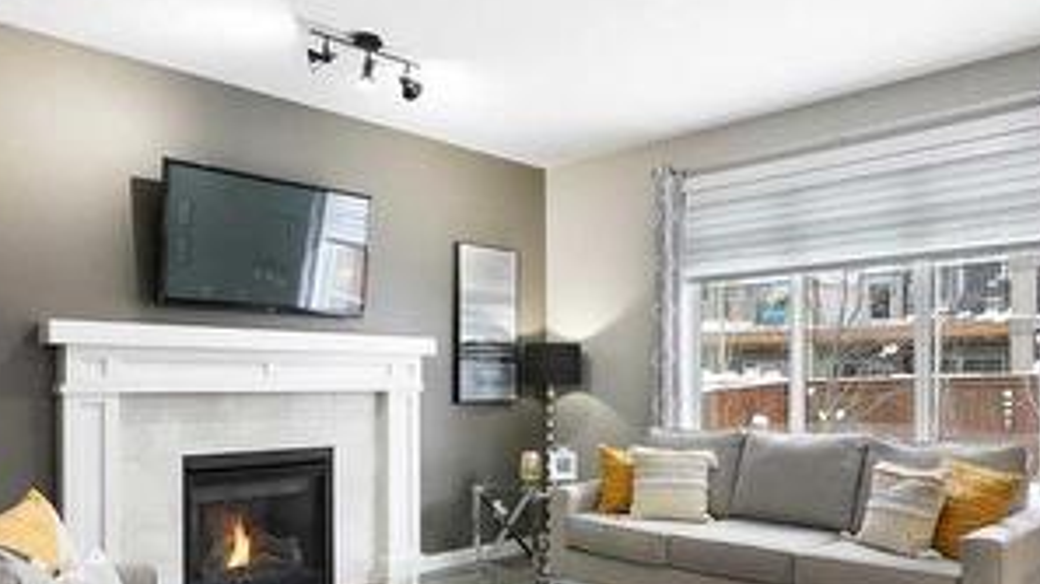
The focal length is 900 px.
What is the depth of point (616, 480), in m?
4.375
